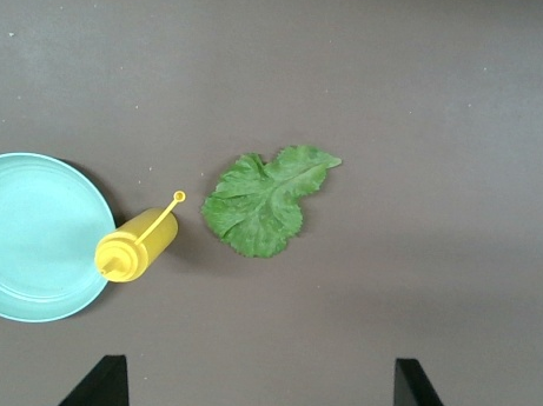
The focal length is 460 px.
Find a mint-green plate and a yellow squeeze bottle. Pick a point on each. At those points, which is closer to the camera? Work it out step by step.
Mint-green plate: at (24, 221), depth ≈ 53.1 cm
Yellow squeeze bottle: at (125, 253), depth ≈ 39.6 cm
Compare the depths: 39.6 < 53.1
Closer: yellow squeeze bottle
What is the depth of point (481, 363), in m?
0.595
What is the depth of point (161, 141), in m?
0.531
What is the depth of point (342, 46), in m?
0.527
